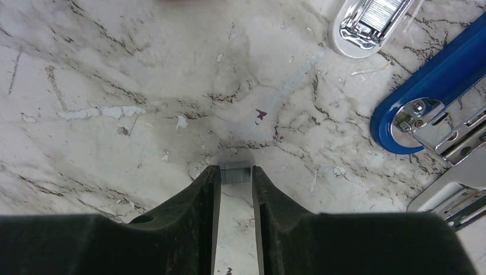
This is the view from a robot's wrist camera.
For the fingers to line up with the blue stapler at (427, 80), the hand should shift 96 mm to the right.
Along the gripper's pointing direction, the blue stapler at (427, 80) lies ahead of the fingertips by 19 mm.
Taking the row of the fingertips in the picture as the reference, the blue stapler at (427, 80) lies above it.
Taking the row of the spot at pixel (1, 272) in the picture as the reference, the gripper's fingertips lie above it.
